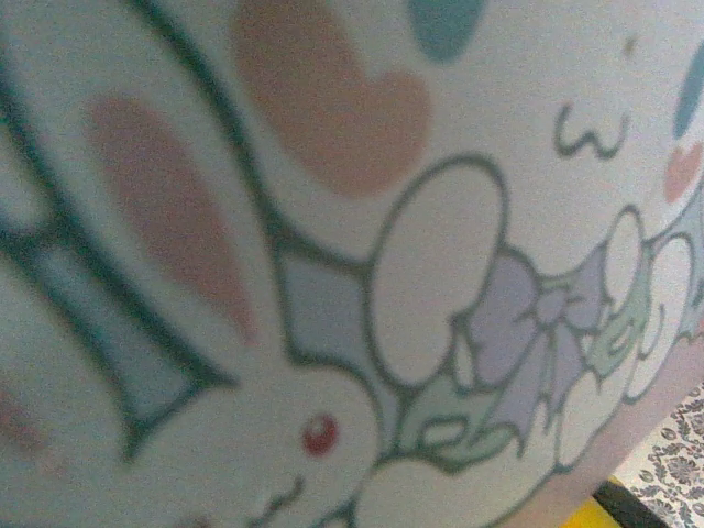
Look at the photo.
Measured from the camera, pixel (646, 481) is 53 centimeters away.
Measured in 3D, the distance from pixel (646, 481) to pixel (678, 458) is 5 centimeters.
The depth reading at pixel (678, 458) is 51 centimeters.
